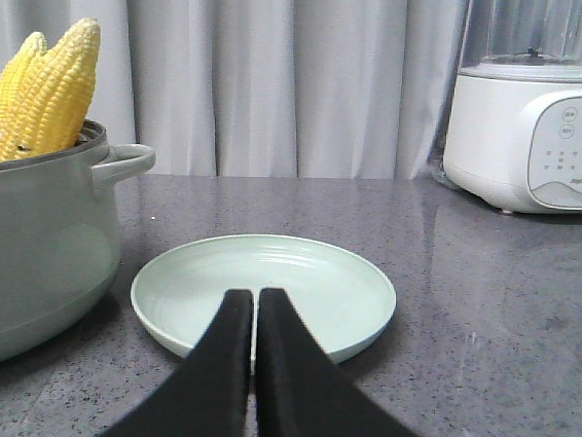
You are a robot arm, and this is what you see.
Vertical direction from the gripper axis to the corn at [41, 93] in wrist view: up
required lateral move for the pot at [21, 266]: left
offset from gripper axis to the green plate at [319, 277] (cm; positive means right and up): [+5.5, -14.6]
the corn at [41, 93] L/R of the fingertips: left
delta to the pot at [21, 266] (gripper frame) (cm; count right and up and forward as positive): [-13.6, -7.3, +16.4]
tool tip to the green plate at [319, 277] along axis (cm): 27.8
